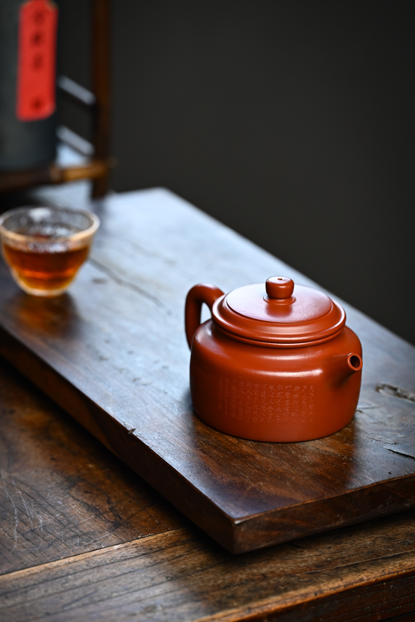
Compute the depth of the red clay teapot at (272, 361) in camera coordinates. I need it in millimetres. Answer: The depth is 612 millimetres.
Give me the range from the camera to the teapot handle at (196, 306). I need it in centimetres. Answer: It's roughly 68.8 centimetres from the lens.
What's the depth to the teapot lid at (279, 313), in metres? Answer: Maybe 0.625 metres.
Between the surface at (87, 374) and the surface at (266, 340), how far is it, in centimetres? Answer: They're about 14.0 centimetres apart.
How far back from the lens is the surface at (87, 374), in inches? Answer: That's 27.7 inches.
